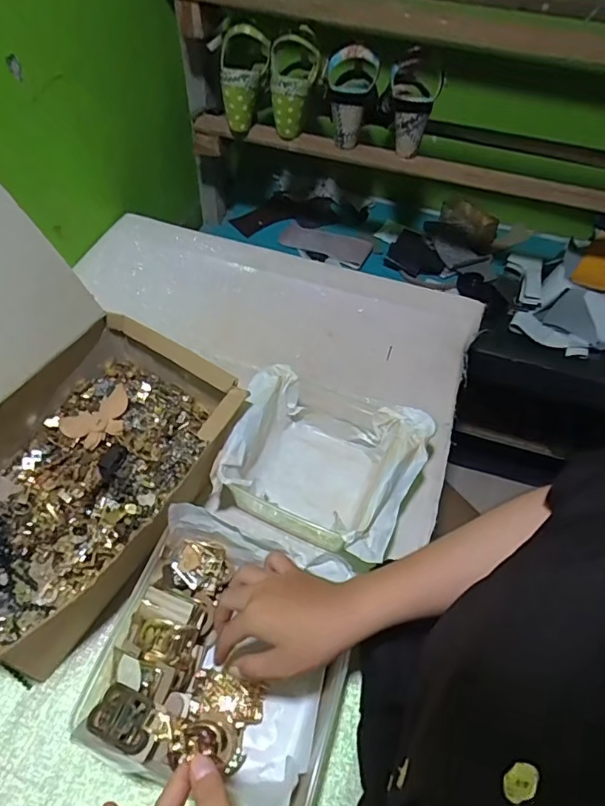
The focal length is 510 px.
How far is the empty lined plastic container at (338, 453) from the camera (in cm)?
57.4
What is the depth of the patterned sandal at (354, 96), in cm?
79.1
